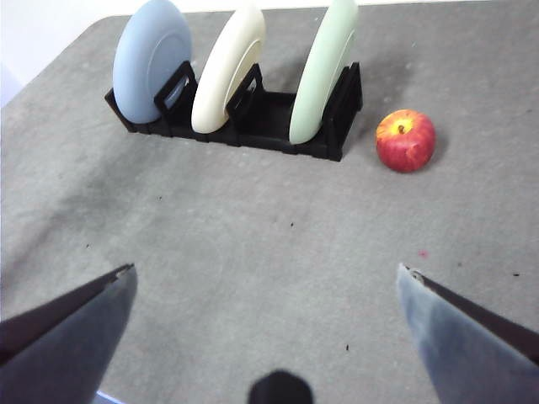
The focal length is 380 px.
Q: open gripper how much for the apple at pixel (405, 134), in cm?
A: 6.7 centimeters
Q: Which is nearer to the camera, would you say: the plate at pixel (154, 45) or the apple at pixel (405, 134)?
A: It looks like the apple is nearer.
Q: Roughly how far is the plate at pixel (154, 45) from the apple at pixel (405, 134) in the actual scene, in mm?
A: Best guess: 365 millimeters.
